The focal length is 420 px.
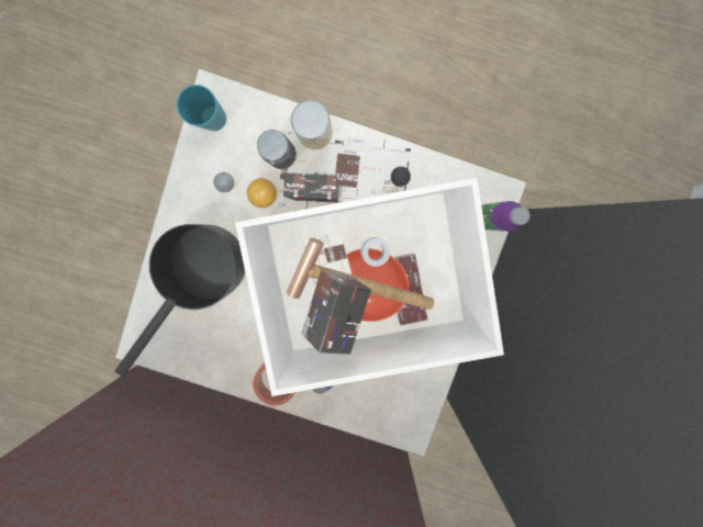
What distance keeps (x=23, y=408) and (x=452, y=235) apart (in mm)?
1735

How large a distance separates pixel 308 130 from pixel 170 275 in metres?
0.427

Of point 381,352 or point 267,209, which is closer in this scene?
point 381,352

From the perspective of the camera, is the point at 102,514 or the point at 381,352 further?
the point at 381,352

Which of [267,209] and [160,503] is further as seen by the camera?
[267,209]

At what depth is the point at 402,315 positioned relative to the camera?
88.2cm

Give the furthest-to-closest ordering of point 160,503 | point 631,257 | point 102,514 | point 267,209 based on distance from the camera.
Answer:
point 267,209 > point 631,257 > point 160,503 > point 102,514

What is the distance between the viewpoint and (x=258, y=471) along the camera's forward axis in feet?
2.780

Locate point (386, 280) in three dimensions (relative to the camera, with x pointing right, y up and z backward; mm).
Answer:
(72, -36, -877)

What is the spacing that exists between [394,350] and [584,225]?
529 mm

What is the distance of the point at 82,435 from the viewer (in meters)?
0.783

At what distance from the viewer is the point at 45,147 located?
4.911 feet

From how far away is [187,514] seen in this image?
26.97 inches

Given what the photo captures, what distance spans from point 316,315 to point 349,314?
59 mm

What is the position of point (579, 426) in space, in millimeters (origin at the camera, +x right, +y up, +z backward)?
(407, -291, -749)

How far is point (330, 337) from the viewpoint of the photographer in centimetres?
68.7

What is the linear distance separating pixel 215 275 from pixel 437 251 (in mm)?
485

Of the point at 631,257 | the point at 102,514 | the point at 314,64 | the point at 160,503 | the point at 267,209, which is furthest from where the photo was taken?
the point at 314,64

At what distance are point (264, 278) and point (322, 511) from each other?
456 millimetres

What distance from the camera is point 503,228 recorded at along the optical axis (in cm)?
78.0

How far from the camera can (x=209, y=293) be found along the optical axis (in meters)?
0.918

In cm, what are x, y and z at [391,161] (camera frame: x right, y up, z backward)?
(8.5, 21.6, -89.3)

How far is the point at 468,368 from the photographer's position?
4.372 feet
